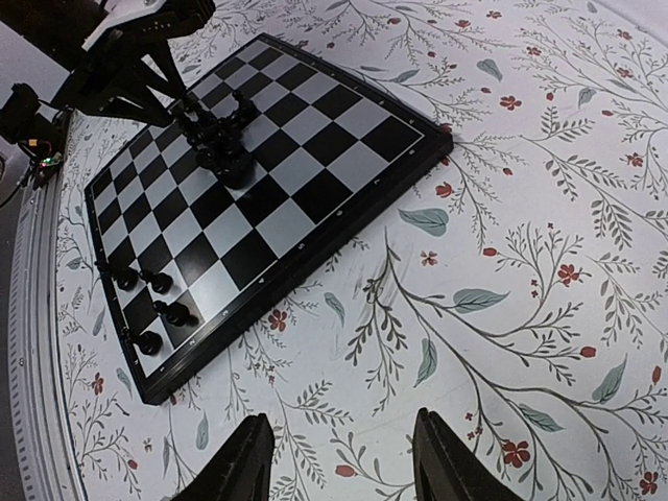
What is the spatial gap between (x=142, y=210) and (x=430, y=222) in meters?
0.24

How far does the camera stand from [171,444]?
0.21m

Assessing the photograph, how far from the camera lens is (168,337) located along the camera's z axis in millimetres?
222

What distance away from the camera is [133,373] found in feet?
0.72

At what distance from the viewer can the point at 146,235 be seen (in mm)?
270

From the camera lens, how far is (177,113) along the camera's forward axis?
296 mm

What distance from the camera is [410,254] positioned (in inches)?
8.47

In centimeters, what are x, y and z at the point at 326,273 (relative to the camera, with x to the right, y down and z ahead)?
(-0.6, 1.6, 22.7)

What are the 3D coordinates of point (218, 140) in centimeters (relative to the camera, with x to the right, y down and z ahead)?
(-9.8, -9.0, 27.8)

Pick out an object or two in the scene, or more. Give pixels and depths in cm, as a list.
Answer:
- floral cover [543,262]: 18.7 cm

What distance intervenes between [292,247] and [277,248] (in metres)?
0.01

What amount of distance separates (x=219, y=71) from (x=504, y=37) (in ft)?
0.98

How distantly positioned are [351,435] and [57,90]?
31.5cm

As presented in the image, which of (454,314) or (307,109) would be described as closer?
(454,314)

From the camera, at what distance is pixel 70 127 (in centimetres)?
49.3

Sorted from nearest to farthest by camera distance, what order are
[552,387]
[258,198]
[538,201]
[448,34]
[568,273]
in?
1. [552,387]
2. [568,273]
3. [538,201]
4. [258,198]
5. [448,34]

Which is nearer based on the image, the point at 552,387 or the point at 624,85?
the point at 552,387

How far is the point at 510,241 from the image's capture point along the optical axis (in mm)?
199
